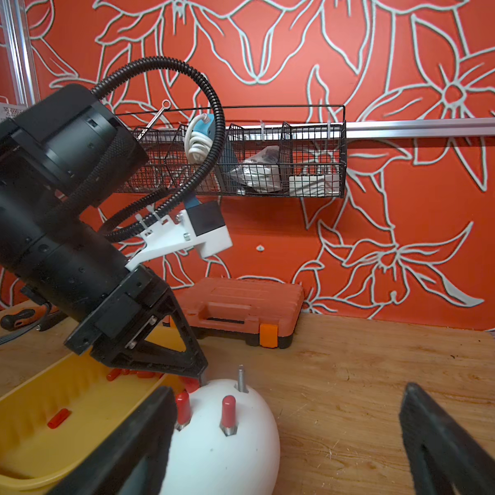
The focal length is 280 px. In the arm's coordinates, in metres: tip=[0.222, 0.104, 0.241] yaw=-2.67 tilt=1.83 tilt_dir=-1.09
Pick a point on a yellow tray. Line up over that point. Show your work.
Yellow tray: at (9, 454)
Spot straight below the gripper: below the image
Offset right in the image ≈ -0.321 m
Offset up in the image ≈ 0.181 m
Image right, in the arm's axes = (cos(yaw), sin(yaw)) = (cos(-2.67), sin(-2.67)) = (-0.891, -0.454)
Image up, in the arm's axes = (-sin(yaw), cos(yaw)) = (0.454, -0.891)
Move = offset right × image right + offset up × image up = -0.321 × (-0.891, -0.454) + 0.181 × (0.454, -0.891) = (0.368, -0.016) m
Goal = tip + move = (0.222, 0.104) + (0.368, -0.016) = (0.590, 0.088) m
Distance to move = √(0.368² + (-0.016)²) = 0.368 m
Lined up already (within 0.02 m)? 0.368 ≥ 0.02, so no
